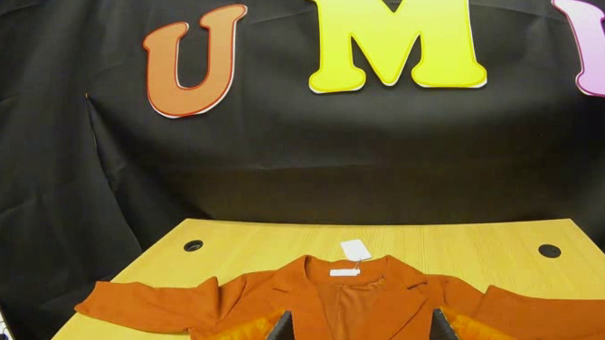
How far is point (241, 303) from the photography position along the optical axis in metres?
0.432

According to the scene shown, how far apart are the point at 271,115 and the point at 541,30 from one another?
0.600 metres

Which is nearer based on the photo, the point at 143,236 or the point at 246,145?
the point at 246,145

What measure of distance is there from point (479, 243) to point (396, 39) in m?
0.501

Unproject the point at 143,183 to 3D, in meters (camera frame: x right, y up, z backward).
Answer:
(-0.507, -0.032, -0.813)

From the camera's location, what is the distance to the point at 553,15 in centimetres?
33.5

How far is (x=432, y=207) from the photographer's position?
580 millimetres

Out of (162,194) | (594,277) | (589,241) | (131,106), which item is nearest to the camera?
(594,277)

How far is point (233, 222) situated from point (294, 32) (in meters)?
0.566

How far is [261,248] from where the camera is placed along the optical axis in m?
0.633

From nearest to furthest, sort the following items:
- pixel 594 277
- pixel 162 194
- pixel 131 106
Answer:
pixel 594 277, pixel 131 106, pixel 162 194

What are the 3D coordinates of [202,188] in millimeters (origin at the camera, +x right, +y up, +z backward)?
(-274, -51, -750)

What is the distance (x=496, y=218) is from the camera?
1.774ft

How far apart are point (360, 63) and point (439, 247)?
1.456 ft

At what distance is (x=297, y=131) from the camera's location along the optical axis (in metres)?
0.601

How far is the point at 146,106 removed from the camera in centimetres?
69.6

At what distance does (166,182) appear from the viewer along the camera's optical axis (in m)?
0.784

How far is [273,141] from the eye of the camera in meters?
0.625

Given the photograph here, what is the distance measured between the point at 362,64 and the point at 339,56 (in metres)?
0.048

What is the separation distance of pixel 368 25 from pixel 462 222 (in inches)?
20.75

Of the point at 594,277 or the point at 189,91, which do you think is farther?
the point at 189,91

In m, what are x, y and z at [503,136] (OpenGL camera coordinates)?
(0.388, 0.087, -0.467)

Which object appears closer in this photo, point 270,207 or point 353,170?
point 353,170
